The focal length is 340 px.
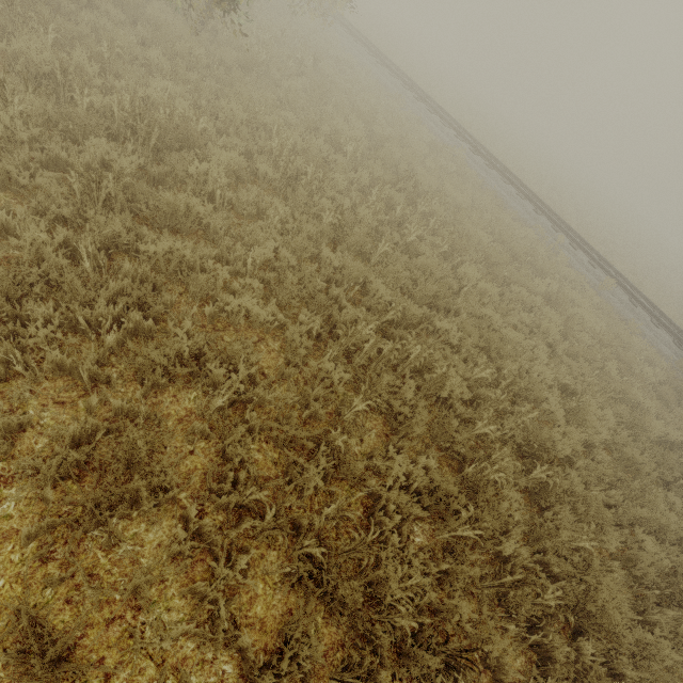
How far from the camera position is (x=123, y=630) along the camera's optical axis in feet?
8.20

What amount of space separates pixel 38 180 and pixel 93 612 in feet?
14.3

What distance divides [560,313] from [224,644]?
1127 cm

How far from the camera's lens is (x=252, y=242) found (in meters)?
5.42

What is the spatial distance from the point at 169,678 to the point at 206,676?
0.26m

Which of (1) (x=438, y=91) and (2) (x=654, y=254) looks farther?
(2) (x=654, y=254)

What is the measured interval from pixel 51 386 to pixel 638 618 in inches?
295

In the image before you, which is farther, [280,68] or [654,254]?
[654,254]

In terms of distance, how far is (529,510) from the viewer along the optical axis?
5.10 metres

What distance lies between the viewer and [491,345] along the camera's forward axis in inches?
260

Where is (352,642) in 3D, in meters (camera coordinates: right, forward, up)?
(0.10, 3.13, -2.76)

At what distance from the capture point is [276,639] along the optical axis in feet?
9.24

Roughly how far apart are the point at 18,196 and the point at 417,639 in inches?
260

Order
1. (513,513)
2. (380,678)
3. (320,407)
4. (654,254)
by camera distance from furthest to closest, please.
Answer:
(654,254)
(513,513)
(320,407)
(380,678)

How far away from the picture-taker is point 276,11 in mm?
14828

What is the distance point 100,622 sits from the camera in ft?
8.00

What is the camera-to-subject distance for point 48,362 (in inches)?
121

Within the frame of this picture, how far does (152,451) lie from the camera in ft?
10.7

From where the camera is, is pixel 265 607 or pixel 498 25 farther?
pixel 498 25

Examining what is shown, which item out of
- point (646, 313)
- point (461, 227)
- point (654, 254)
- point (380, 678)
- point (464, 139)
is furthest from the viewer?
point (654, 254)

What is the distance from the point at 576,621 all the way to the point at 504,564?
3.36 ft
